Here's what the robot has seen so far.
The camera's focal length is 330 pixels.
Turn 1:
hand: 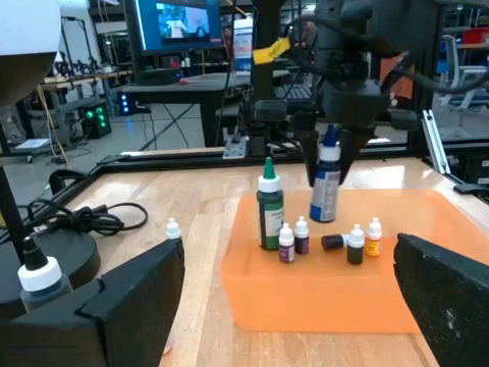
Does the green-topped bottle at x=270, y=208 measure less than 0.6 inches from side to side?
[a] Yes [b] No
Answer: [b] No
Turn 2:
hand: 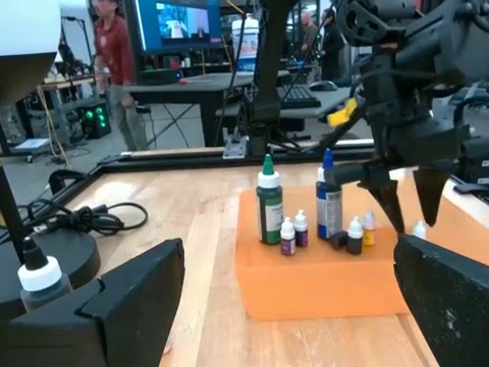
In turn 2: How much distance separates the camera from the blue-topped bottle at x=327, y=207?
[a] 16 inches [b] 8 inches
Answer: [a] 16 inches
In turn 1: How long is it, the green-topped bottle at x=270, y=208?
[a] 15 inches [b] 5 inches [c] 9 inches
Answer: [b] 5 inches
